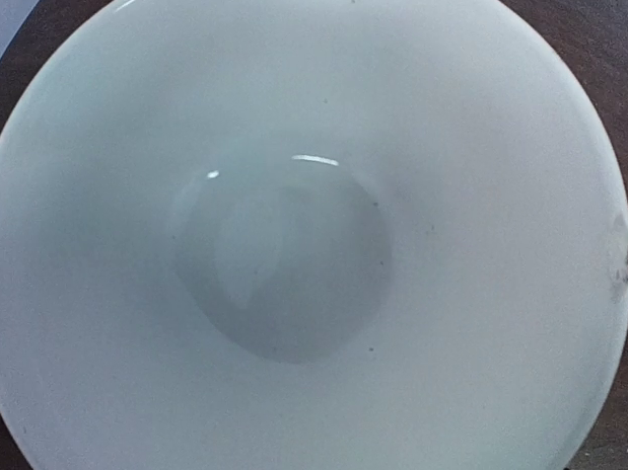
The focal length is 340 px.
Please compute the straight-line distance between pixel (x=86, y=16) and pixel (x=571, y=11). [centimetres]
Close to 27.5 centimetres.
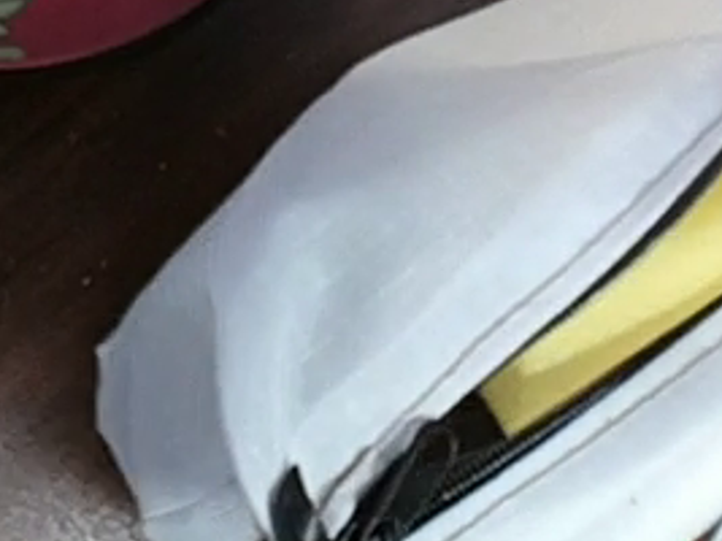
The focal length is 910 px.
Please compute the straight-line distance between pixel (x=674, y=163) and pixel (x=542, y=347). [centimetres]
Close to 3.1 centimetres.
